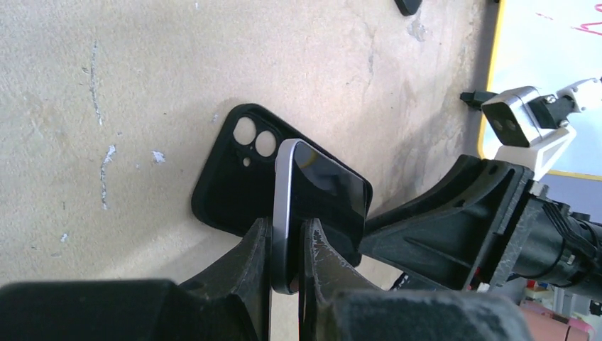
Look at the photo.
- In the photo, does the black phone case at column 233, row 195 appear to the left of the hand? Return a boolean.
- true
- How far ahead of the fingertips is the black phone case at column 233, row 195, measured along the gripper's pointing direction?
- 3.4 centimeters
